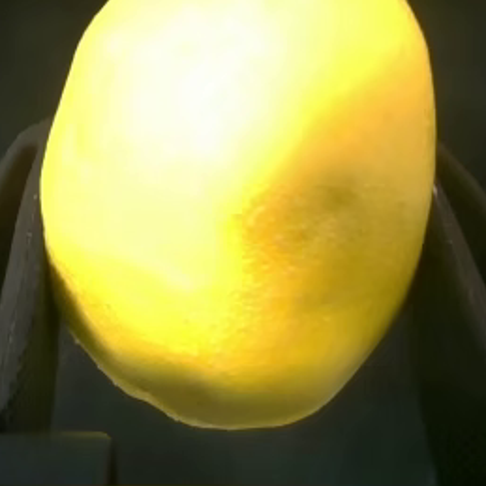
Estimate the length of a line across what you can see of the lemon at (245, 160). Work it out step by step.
True span ~ 6.2 cm
Edge pixels: (55, 119), (431, 202)
Span in pixels = sqrt((431 - 55)**2 + (202 - 119)**2) = 385 px
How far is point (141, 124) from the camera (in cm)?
8.6
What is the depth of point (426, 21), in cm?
20.2
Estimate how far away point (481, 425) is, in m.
0.09
